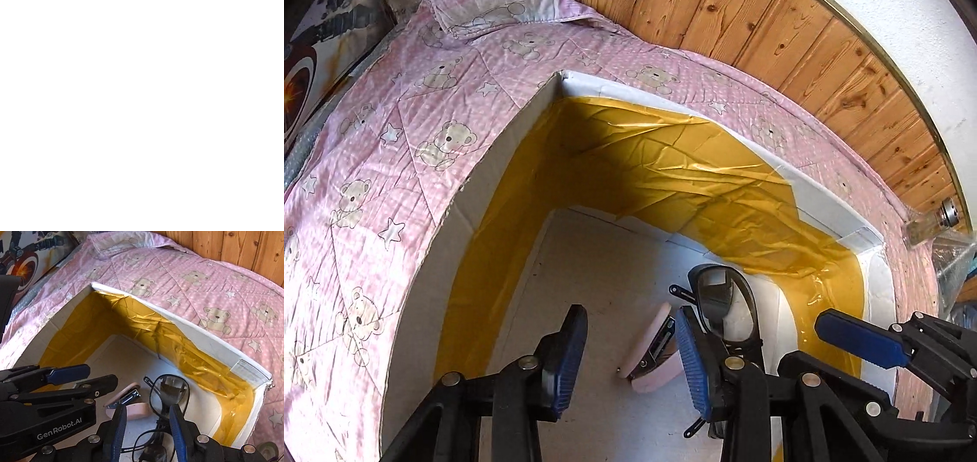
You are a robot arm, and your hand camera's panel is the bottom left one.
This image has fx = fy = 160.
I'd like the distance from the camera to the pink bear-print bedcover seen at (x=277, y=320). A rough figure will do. About 24 centimetres
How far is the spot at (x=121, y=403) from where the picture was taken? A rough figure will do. About 20 centimetres
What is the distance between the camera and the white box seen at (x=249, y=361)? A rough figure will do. About 10 centimetres
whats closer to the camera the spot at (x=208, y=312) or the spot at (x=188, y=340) The spot at (x=188, y=340)
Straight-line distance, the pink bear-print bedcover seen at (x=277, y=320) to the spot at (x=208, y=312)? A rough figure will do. About 16 centimetres
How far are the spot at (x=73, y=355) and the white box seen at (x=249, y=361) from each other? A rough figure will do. About 22 centimetres
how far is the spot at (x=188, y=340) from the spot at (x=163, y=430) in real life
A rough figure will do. About 12 centimetres
